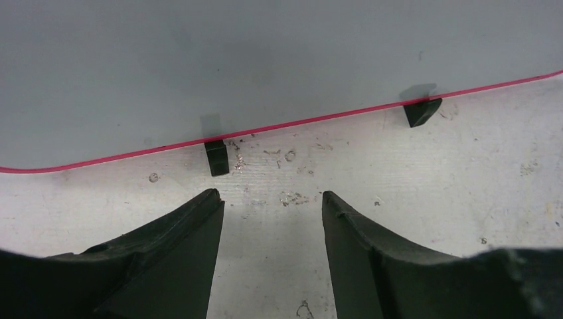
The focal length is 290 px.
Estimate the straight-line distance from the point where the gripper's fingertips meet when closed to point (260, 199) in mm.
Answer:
61

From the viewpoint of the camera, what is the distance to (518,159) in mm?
242

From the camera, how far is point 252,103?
0.524 feet

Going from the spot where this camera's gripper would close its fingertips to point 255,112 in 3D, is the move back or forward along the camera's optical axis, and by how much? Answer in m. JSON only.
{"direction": "forward", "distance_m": 0.022}

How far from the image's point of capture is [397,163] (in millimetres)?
228

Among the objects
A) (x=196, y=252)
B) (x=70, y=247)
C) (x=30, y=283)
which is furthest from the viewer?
(x=70, y=247)

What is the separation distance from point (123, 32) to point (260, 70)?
0.06 m

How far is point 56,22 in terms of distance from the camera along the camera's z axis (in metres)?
0.08

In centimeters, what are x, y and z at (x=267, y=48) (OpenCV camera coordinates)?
(-0.5, -4.6, 11.6)

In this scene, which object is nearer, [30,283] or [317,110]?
[30,283]

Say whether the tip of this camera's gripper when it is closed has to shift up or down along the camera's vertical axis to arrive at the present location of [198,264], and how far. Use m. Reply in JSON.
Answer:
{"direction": "down", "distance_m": 0.021}

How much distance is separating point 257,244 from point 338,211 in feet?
0.36

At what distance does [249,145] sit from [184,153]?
4.8cm

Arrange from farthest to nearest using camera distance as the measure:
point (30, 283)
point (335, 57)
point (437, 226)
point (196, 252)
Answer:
point (437, 226) → point (335, 57) → point (196, 252) → point (30, 283)

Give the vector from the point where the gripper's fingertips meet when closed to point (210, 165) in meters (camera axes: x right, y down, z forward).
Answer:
(-0.043, -0.015, 0.050)

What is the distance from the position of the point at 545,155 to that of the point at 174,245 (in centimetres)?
30.9

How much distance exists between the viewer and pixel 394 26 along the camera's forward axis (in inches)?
4.76

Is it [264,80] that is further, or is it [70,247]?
[70,247]

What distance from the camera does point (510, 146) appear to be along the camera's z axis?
243 mm

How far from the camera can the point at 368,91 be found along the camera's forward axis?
0.18 metres

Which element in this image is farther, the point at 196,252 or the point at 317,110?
the point at 317,110

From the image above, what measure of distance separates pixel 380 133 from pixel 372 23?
0.13m

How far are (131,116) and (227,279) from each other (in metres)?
0.12

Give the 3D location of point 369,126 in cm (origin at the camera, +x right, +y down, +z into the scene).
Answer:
(7.2, -2.9, 23.0)

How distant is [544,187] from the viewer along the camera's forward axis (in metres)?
0.24

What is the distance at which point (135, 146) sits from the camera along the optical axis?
0.586 ft

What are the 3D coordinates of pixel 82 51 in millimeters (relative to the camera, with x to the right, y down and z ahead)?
(-65, -37, 94)
